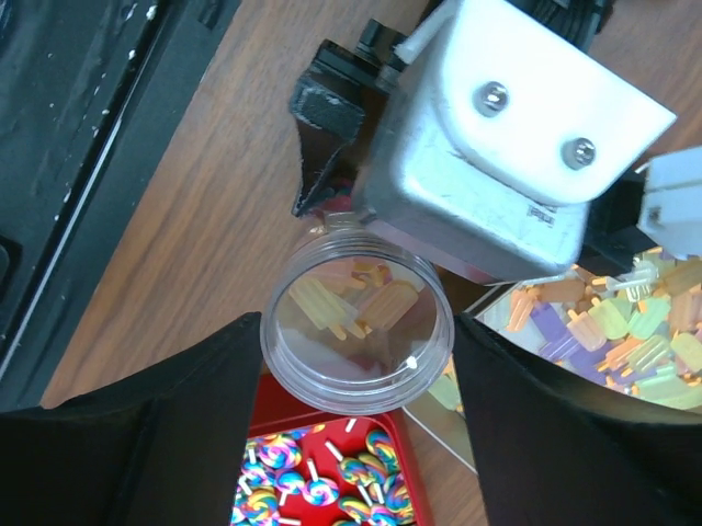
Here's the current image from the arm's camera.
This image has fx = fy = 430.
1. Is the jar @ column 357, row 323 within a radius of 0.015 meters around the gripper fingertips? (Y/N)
N
